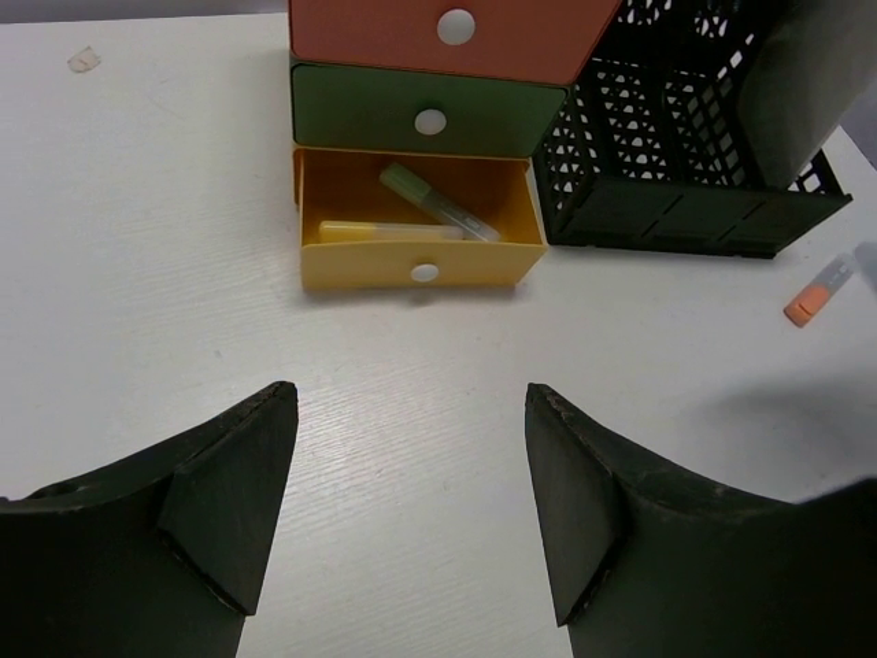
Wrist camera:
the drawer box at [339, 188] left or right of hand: left
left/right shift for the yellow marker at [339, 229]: 6.7 cm to the left
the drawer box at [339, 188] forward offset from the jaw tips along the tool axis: 31.0 cm
